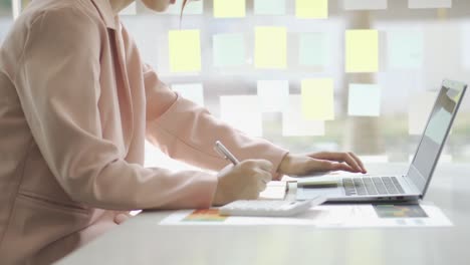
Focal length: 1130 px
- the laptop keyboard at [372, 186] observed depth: 177 cm.
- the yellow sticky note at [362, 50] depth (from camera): 218 cm.
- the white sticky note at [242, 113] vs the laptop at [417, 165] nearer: The laptop.
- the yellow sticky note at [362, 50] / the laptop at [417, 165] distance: 42 cm.
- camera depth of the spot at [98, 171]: 159 cm.
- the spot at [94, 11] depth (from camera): 171 cm.
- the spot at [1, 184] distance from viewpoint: 168 cm.
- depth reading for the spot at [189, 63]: 222 cm.
